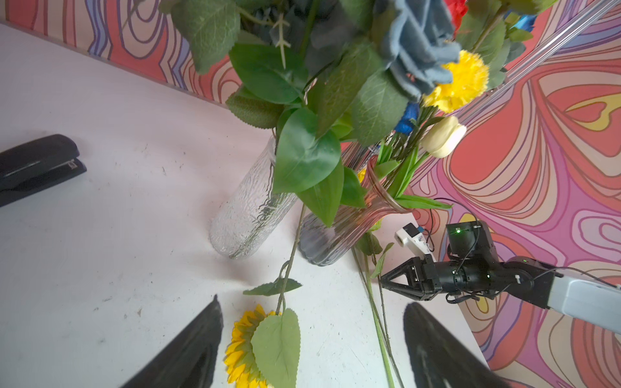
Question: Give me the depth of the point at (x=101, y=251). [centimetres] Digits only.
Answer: 25.9

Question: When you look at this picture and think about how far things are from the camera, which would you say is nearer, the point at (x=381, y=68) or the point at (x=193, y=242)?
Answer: point at (x=381, y=68)

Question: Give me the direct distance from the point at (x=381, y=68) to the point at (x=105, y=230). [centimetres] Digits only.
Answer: 35.2

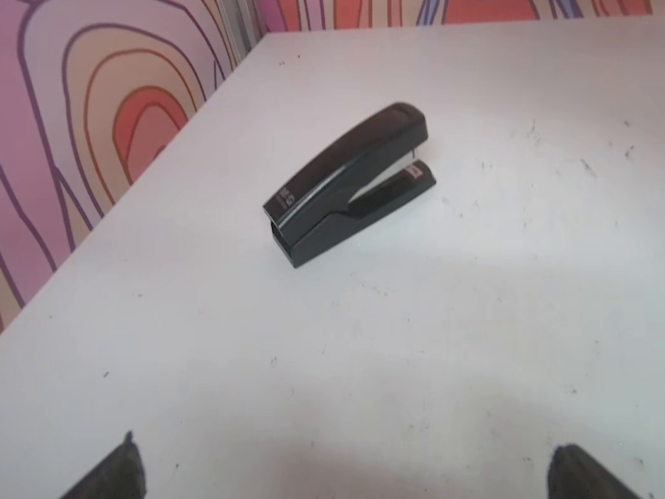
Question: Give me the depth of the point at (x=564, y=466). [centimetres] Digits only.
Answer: 9.0

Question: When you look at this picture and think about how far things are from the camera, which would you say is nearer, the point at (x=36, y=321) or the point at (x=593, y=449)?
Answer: point at (x=593, y=449)

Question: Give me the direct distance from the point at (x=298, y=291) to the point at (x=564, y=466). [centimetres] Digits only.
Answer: 15.3

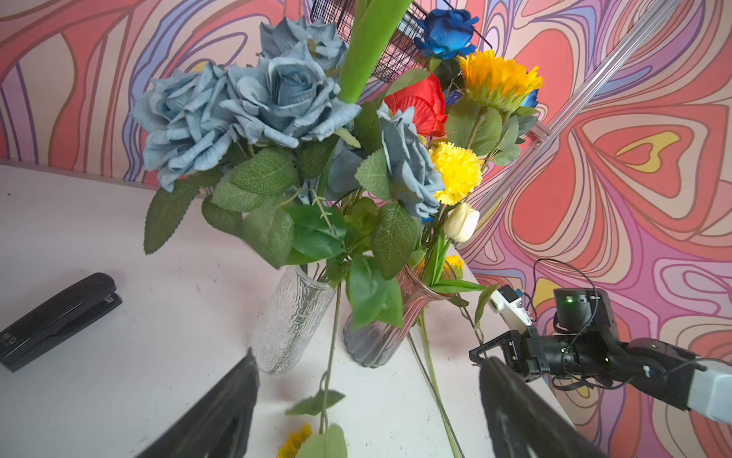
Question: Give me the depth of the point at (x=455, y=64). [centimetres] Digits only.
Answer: 30.3

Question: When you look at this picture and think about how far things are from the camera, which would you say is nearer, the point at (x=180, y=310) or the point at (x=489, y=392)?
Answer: point at (x=489, y=392)

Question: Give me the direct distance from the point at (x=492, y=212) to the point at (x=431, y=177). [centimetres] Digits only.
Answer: 86.1

